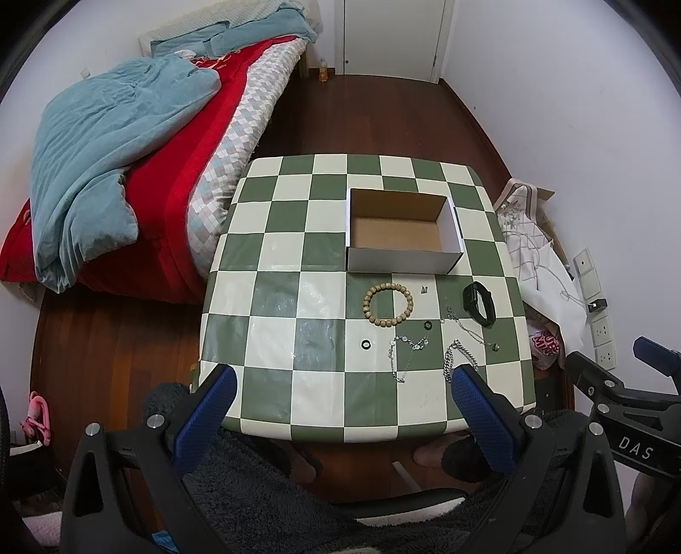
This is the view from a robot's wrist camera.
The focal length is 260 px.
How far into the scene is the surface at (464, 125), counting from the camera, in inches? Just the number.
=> 56.2
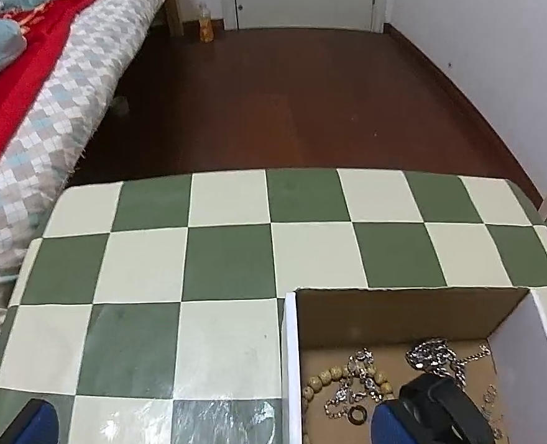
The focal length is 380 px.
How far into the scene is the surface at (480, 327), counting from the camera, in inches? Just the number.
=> 10.0
